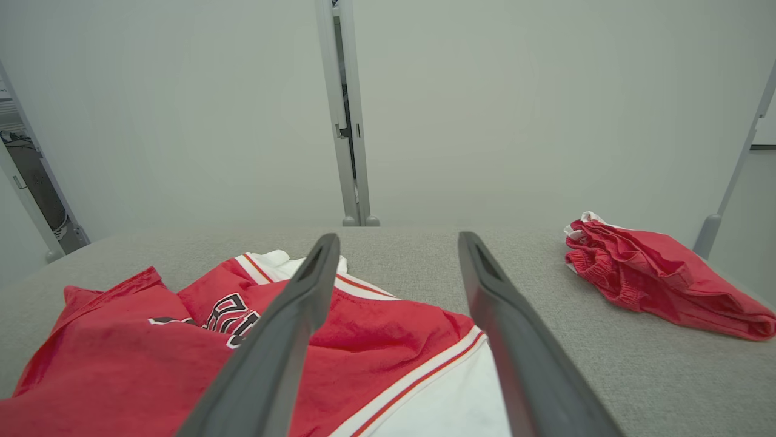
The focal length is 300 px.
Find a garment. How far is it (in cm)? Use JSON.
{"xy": [400, 377], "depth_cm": 23.8}
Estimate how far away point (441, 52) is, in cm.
68.3
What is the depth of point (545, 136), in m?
0.732
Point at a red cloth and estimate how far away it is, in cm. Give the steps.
Pixel: (653, 278)
Opposite edges: (661, 317), (683, 246)
Apparent span = sqrt((683 - 661)^2 + (317 - 246)^2) = 74 px
Physical span ≈ 7.4 cm
Depth = focal length * physical span / apparent span = 300 * 7.4 / 74 = 30.0 cm
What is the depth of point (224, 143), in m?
0.833
